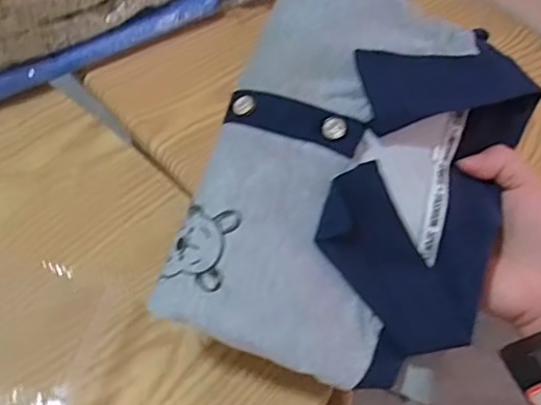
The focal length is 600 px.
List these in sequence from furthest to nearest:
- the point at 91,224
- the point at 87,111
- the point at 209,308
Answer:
the point at 87,111 > the point at 91,224 > the point at 209,308

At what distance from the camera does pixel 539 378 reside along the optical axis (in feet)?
1.008

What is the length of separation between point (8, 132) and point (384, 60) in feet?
1.100

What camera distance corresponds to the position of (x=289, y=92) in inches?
13.17

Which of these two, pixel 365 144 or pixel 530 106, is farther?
pixel 530 106

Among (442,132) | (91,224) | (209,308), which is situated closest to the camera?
(209,308)

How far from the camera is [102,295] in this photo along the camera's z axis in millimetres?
414

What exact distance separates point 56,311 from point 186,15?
0.330 meters

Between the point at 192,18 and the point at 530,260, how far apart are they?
39.9cm

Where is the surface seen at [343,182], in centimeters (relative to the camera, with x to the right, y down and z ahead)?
(3.9, -1.1, 32.4)

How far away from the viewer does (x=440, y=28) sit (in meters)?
0.357

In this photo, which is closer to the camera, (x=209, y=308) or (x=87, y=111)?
(x=209, y=308)

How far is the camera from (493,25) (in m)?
0.632

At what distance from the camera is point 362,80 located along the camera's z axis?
33.5 cm

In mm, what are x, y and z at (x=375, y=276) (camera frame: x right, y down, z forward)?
(57, 40, 330)

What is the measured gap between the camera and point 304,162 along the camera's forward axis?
13.00 inches

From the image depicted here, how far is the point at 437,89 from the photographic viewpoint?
0.353 meters

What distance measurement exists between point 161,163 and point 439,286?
26.0 cm

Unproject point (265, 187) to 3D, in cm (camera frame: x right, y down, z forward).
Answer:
(-0.3, -0.8, 32.8)

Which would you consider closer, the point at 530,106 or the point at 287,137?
the point at 287,137

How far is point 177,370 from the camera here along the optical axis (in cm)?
39.1

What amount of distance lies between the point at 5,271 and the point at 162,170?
14.4 centimetres

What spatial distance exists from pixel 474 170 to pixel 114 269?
0.830 ft
